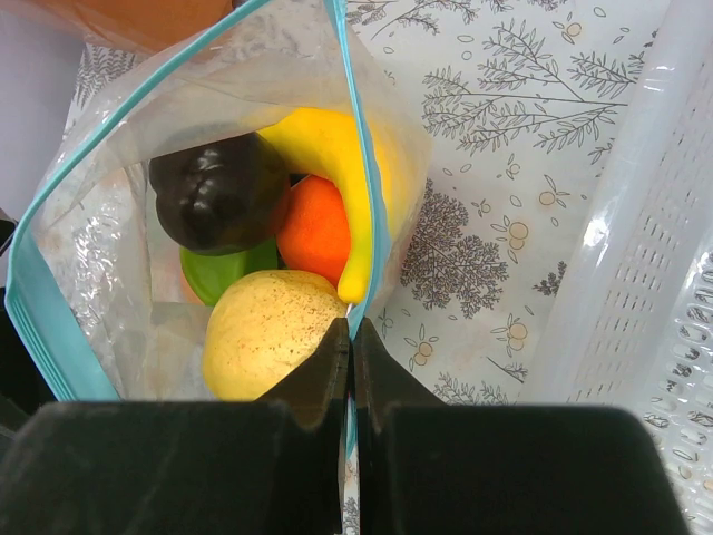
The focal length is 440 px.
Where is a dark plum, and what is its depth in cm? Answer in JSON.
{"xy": [217, 190], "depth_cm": 18.6}
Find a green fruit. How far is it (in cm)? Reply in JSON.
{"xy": [217, 273], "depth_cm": 22.3}
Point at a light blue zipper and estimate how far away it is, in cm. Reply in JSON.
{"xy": [375, 206], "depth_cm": 15.7}
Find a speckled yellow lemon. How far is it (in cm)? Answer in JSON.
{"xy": [269, 336], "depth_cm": 17.4}
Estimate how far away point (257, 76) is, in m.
0.20
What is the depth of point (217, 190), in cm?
18.6
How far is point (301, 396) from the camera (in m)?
0.08
